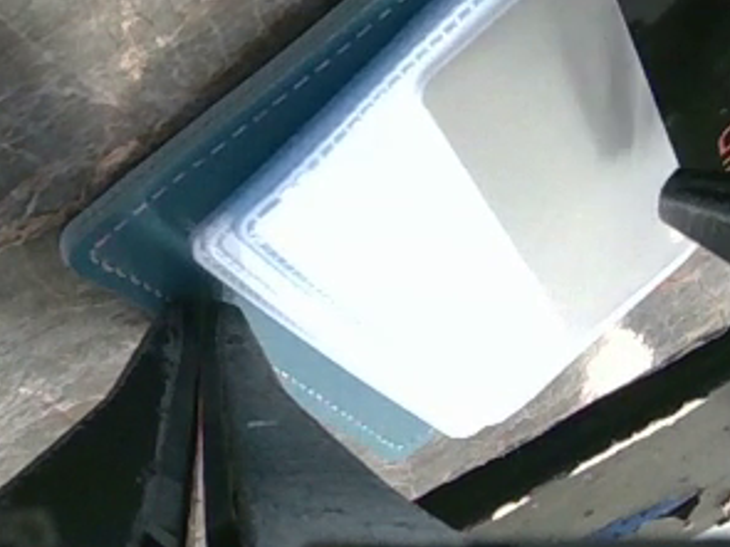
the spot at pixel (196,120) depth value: 125 millimeters
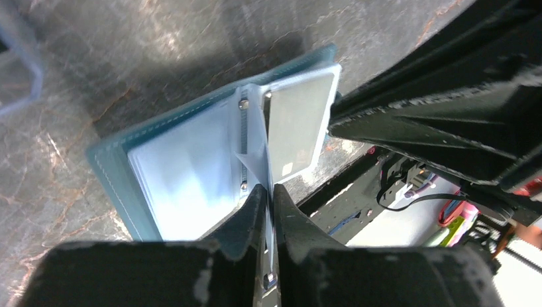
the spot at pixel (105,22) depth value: 129 millimeters
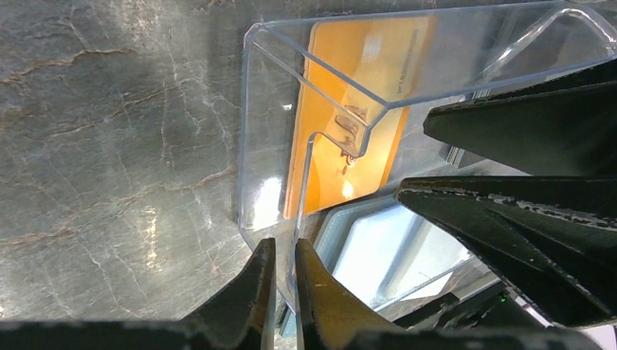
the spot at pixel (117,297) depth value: 163 millimeters
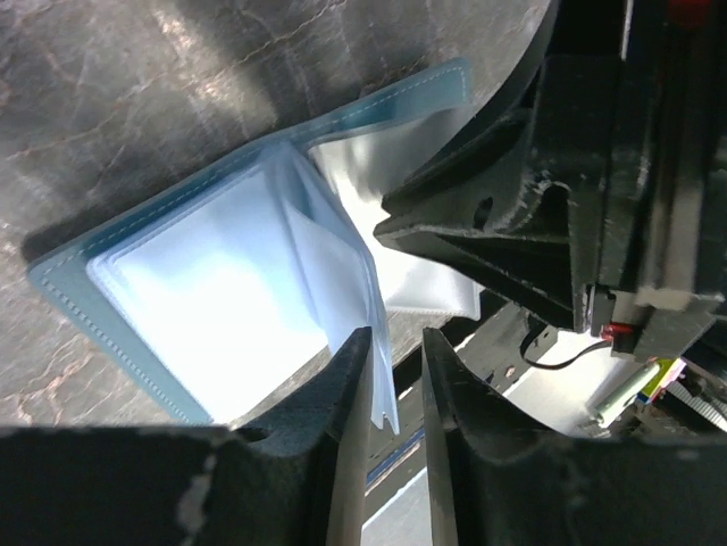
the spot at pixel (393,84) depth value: 183 millimeters
